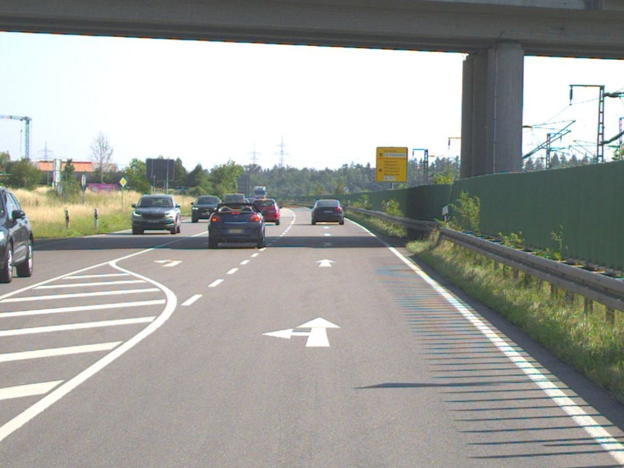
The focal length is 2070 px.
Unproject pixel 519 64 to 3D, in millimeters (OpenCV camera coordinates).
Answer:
(6851, -5576, 68199)

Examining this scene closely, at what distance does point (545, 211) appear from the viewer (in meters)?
32.9

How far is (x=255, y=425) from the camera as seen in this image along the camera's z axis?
1364 centimetres

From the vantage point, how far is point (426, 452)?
12.3 metres

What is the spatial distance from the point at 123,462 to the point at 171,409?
280 cm

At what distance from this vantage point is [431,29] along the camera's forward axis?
66.7 metres

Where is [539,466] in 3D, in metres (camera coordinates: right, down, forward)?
(1.28, 1.30, 11.61)

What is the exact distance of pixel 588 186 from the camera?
2713 centimetres

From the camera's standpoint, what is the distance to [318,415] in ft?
46.9

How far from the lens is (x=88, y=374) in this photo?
677 inches

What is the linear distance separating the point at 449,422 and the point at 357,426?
2.21ft

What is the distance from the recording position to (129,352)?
1960 centimetres

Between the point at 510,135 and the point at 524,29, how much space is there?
3.48 m

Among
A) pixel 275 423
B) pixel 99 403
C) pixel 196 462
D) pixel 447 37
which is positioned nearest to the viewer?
pixel 196 462

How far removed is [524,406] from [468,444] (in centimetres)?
241

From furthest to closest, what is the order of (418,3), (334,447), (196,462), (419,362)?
(418,3) > (419,362) > (334,447) > (196,462)

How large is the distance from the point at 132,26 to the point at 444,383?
194ft

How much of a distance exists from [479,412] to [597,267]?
8799 millimetres

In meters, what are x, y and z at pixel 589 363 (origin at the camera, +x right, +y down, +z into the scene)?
(2.53, 1.18, 18.86)

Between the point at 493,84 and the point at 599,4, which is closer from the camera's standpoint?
the point at 599,4

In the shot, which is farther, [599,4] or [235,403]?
[599,4]

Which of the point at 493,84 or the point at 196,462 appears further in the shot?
the point at 493,84

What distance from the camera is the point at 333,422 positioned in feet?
45.3
